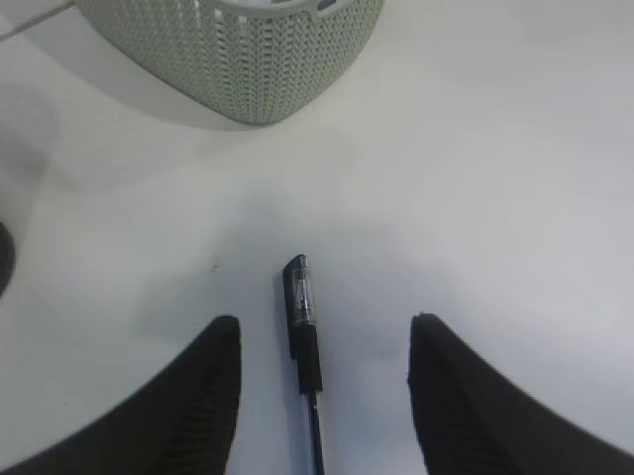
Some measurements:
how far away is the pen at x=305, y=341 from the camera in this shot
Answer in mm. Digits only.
229
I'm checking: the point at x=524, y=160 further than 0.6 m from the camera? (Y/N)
N.
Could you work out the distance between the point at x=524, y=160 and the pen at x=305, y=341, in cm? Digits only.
19.1
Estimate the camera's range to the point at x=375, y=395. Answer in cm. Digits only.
22.3
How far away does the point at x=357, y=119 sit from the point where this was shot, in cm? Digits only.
32.5
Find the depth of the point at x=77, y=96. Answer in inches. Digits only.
12.3
